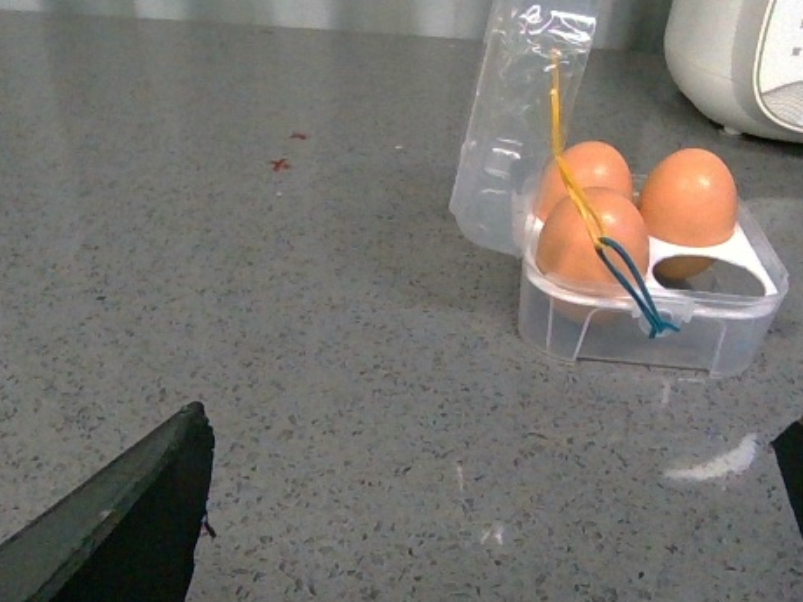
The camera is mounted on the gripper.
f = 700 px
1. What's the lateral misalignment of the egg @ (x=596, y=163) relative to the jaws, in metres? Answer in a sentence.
Measured sideways from the fingers, the position of the egg @ (x=596, y=163) is 0.059 metres to the right.
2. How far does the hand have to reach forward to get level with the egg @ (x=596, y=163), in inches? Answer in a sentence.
Counting only the direction the gripper points, the egg @ (x=596, y=163) is ahead of the jaw tips by 7.8 inches.
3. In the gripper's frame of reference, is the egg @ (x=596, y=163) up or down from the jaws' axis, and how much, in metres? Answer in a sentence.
The TCP, moving up or down in the end effector's frame to center on the egg @ (x=596, y=163), needs to go 0.032 metres down.
